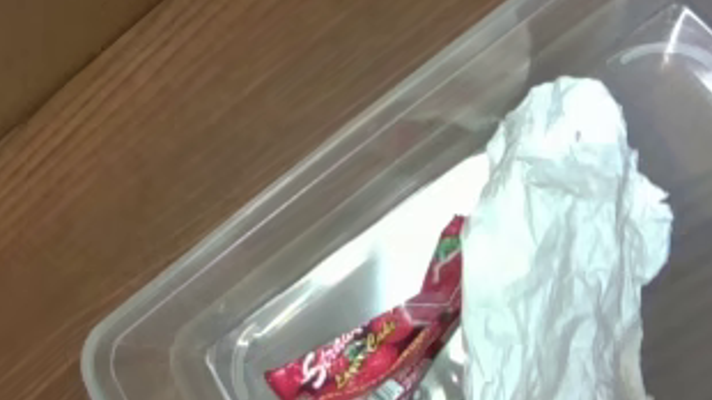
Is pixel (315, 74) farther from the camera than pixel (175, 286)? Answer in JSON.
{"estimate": true}
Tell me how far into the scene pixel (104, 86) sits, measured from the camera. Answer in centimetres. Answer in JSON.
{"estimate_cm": 44.6}
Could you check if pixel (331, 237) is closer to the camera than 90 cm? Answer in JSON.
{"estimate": true}
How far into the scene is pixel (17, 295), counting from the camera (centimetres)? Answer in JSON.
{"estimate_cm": 43.5}
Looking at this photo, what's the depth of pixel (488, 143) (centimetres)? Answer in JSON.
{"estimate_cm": 38.3}
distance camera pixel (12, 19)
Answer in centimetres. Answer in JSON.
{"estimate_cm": 38.5}
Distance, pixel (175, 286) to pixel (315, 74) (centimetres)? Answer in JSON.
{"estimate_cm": 16.0}
